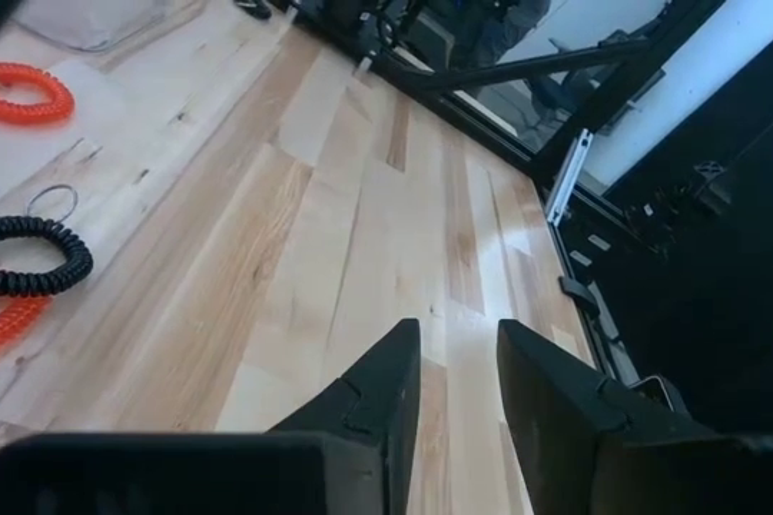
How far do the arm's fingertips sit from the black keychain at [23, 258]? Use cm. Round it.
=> 21
